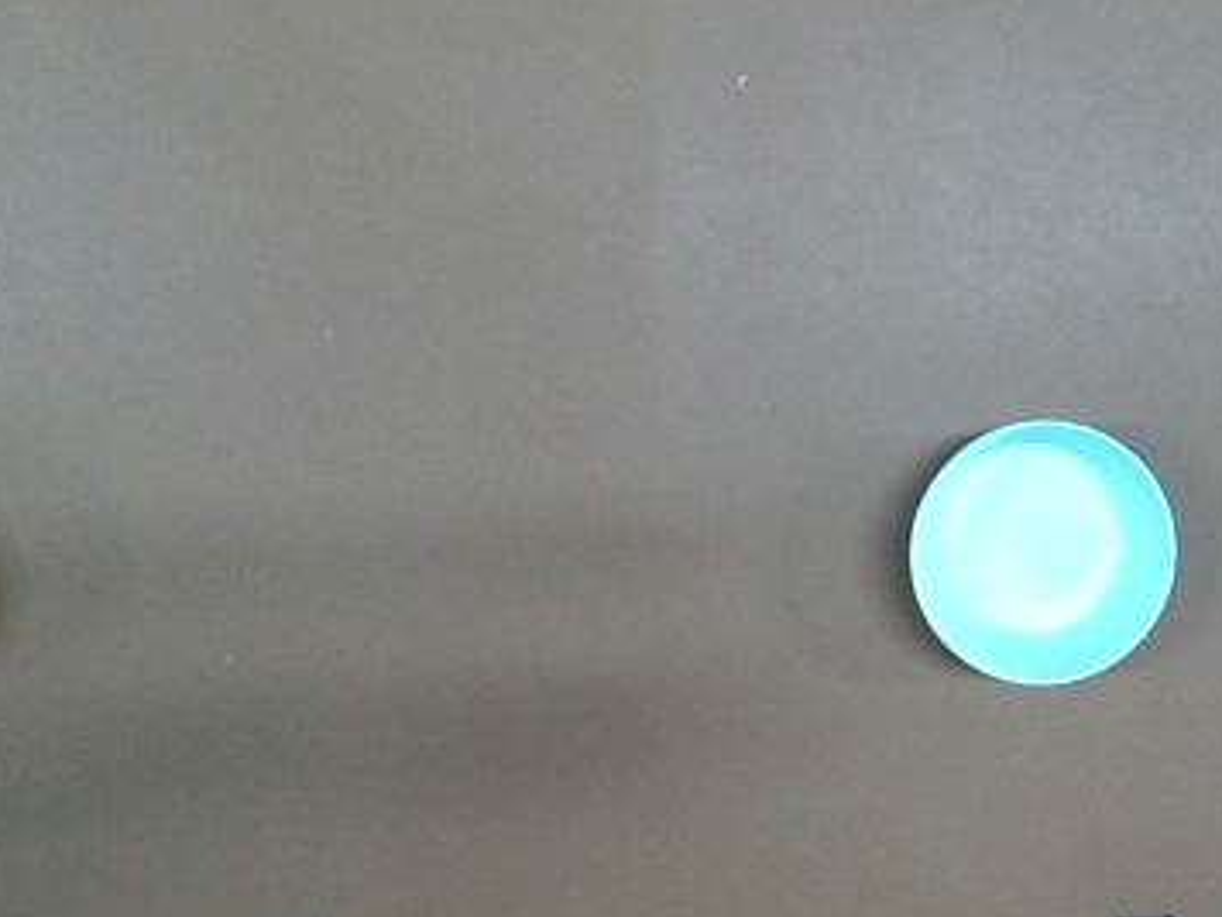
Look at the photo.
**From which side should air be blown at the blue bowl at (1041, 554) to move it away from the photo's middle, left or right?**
Left

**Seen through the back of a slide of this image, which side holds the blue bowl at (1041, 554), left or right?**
Left

